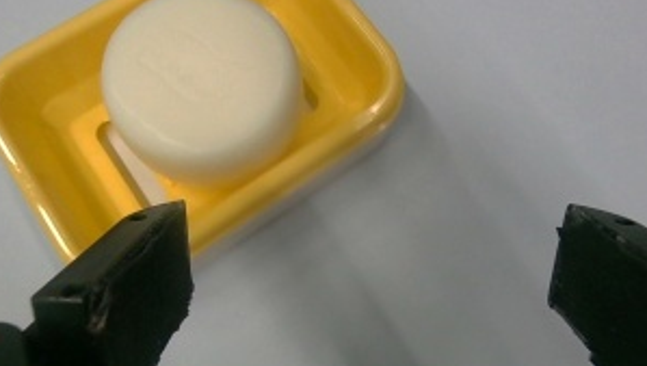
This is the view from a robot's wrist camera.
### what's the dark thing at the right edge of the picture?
a black gripper finger

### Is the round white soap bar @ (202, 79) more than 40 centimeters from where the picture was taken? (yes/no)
No.

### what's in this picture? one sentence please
a round white bar of soap sits in a yellow dish at the upper left, with two black gripper fingers at the bottom left and right edges.

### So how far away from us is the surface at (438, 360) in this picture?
Around 17.5 centimeters.

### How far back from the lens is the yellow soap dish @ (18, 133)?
Around 16.1 centimeters.

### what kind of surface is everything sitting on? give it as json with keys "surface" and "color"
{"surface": "plain, smooth flat surface", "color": "light grey"}

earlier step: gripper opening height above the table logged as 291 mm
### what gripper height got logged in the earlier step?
the logged gripper height was 291 mm.

